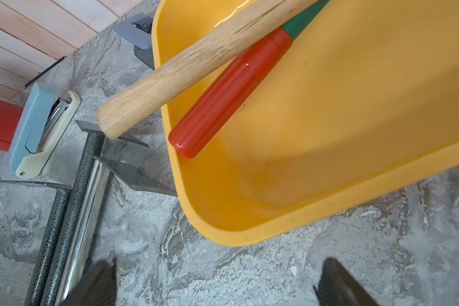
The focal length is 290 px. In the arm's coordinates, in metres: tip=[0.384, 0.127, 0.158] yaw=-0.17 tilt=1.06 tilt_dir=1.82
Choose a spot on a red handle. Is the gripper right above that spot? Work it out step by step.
Red handle: at (221, 99)
Spot straight below the gripper: (344, 271)
Gap right in the image ≈ -0.045 m
Gap up in the image ≈ 0.103 m
Image right, in the arm's axes = (cos(yaw), sin(yaw)) = (cos(-0.17), sin(-0.17)) = (0.986, -0.169)
Image up, in the arm's axes = (-sin(yaw), cos(yaw)) = (0.169, 0.986)
Move = gap right × image right + gap up × image up = -0.045 × (0.986, -0.169) + 0.103 × (0.169, 0.986) = (-0.027, 0.109) m
Goal = tip + move = (0.384, 0.127) + (-0.027, 0.109) = (0.357, 0.236) m
Length of the move = √((-0.027)² + 0.109²) = 0.112 m
Lined up (within 0.02 m)? 0.112 ≥ 0.02, so no
